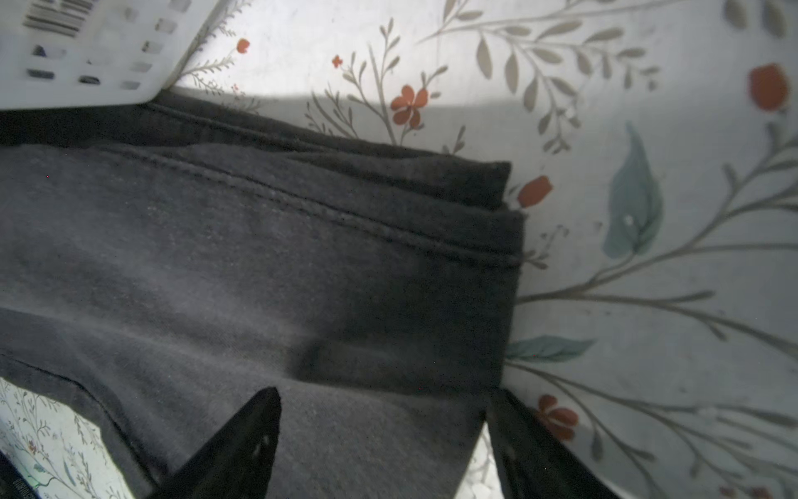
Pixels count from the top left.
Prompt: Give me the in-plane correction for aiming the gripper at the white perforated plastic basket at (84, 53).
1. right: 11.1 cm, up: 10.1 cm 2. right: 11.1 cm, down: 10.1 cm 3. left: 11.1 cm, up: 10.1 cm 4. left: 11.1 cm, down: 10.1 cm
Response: 3. left: 11.1 cm, up: 10.1 cm

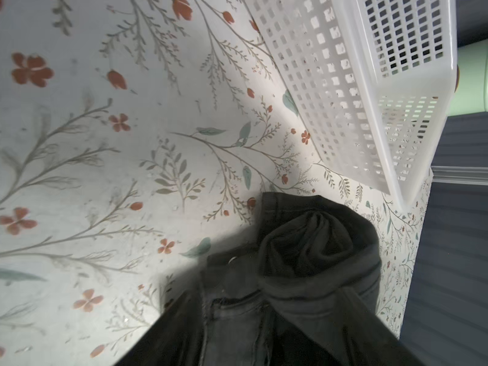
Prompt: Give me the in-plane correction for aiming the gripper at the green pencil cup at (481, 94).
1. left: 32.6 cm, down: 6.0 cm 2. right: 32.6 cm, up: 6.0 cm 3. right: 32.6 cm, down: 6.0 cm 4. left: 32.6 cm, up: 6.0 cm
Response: 2. right: 32.6 cm, up: 6.0 cm

